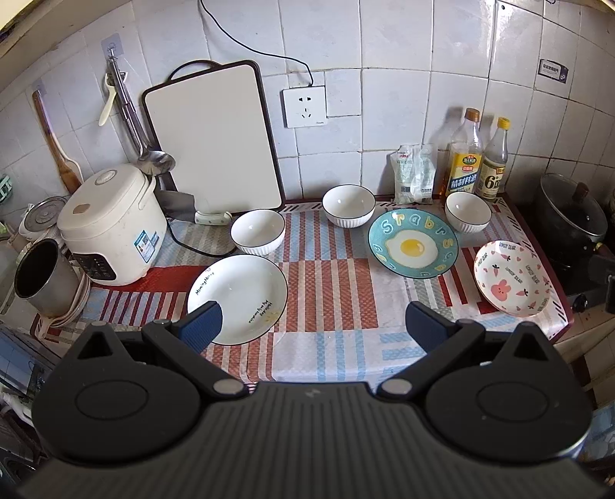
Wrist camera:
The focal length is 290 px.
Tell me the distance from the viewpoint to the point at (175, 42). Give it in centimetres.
Estimated at 41.8 cm.
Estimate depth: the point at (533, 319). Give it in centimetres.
Around 44.8 cm.
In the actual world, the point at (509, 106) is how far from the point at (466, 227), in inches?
I get 13.3 in.
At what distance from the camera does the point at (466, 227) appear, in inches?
The depth is 22.6 in.
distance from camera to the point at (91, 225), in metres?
Roughly 0.432 m from the viewpoint.
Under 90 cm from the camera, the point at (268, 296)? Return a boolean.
true
